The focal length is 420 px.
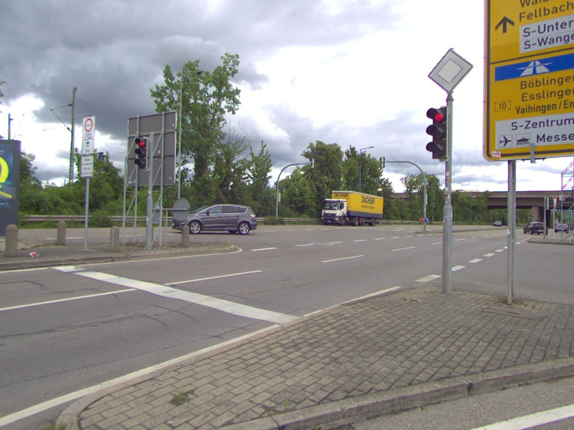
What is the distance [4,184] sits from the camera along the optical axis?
11.3 m

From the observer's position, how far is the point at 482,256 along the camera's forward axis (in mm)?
16134

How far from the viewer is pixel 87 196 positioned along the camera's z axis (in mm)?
25636

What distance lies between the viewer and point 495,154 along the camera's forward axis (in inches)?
292

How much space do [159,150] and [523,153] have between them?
10.6m

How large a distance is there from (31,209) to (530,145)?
24177 mm

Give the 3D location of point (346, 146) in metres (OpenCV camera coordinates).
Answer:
(8.81, -9.85, 64.14)

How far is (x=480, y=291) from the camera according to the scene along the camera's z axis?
783 centimetres

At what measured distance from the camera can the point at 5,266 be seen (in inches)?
344

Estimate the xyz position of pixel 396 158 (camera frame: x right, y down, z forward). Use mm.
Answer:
(9912, -4943, 39023)

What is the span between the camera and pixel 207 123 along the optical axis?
35316mm

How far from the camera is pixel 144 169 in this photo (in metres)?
14.3

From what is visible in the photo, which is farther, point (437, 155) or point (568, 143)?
point (437, 155)

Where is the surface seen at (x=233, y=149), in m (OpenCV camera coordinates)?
(-5.03, -5.88, 39.14)

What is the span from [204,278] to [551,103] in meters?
6.73

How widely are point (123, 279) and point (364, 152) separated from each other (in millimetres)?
61668

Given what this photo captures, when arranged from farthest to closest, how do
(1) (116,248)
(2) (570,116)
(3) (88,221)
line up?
1. (3) (88,221)
2. (1) (116,248)
3. (2) (570,116)

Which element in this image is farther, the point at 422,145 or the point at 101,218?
the point at 101,218

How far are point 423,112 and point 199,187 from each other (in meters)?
31.3

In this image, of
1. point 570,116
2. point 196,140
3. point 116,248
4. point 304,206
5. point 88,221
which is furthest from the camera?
point 304,206

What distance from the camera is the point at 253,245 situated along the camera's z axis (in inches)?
613

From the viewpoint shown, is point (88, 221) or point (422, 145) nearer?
point (422, 145)

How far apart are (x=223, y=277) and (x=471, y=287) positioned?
525 centimetres
